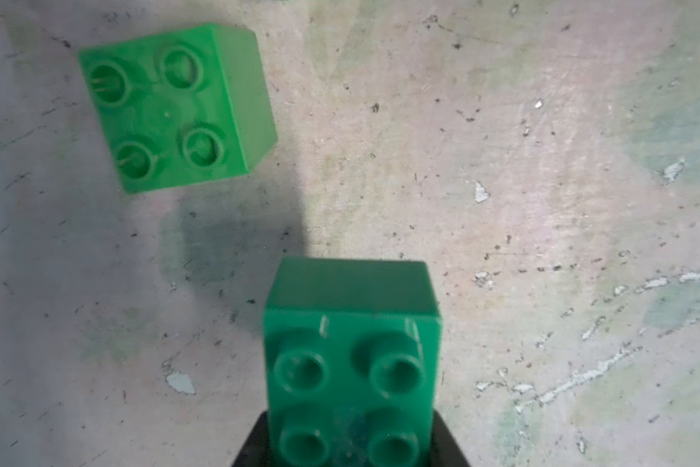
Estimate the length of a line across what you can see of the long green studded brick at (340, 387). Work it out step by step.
True span: about 3.1 cm
Edges: (267, 387), (435, 387)
Span in pixels = 435 - 267 = 168 px
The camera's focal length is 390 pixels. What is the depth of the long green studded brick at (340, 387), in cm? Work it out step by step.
Depth = focal length * true span / span in pixels = 390 * 3.1 / 168 = 7.2 cm
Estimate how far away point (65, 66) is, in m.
0.119
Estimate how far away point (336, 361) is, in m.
0.072
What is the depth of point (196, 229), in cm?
13.6
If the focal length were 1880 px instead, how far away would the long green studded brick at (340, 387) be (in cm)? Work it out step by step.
Depth = focal length * true span / span in pixels = 1880 * 3.1 / 168 = 34.7 cm
